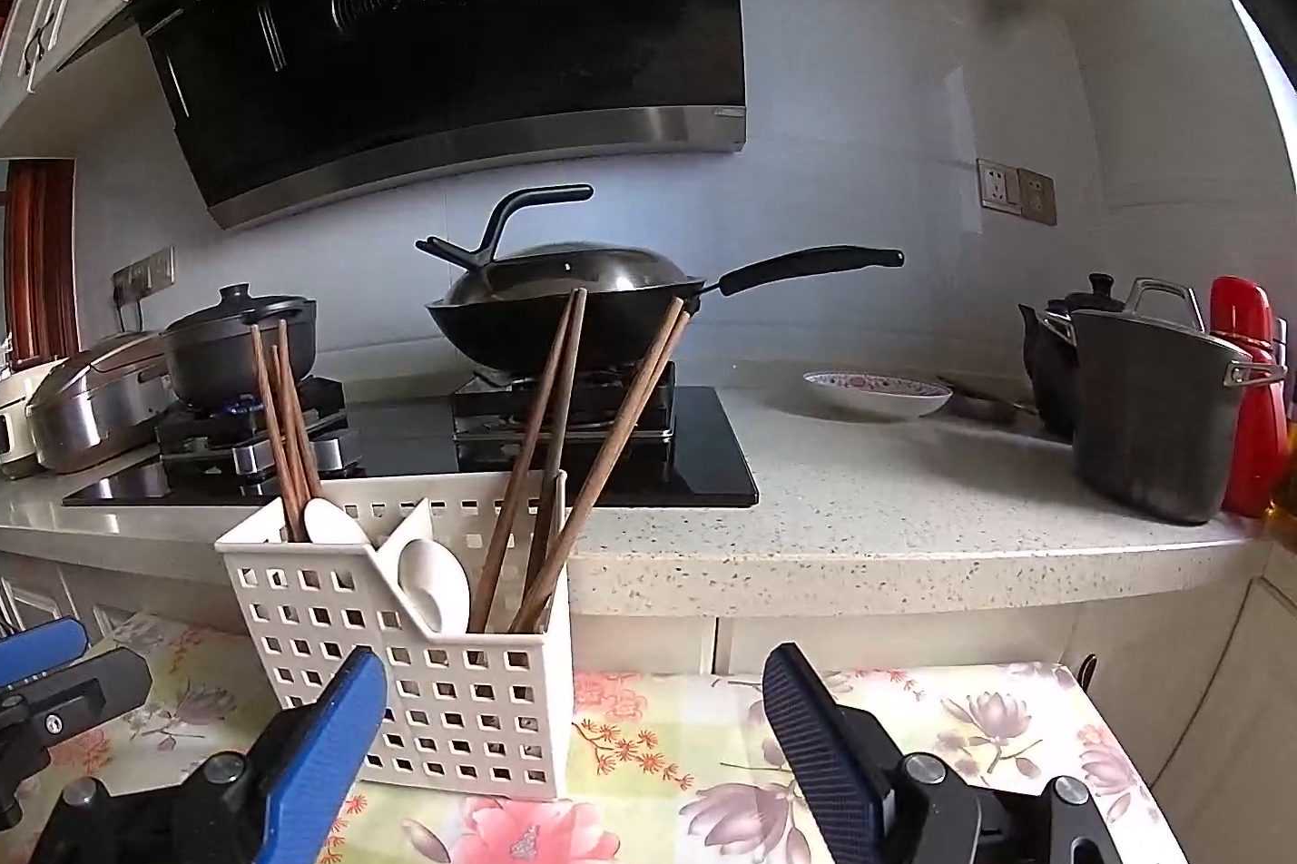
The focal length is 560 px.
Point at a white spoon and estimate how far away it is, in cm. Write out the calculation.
Pixel: (432, 576)
Endpoints: (413, 603), (463, 569)
Span in the image = sqrt((463 - 413)**2 + (603 - 569)**2) = 60 px
True span ~ 2.4 cm
Depth = focal length * true span / span in the image = 560 * 2.4 / 60 = 22.4 cm
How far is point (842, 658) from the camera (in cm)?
31.6
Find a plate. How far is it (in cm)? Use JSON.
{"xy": [876, 396], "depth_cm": 54.9}
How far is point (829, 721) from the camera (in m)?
0.079
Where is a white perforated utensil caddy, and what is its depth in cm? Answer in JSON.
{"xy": [477, 715], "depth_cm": 22.9}
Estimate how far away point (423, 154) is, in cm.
67.4
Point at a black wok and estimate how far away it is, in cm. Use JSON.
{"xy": [497, 314], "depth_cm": 47.2}
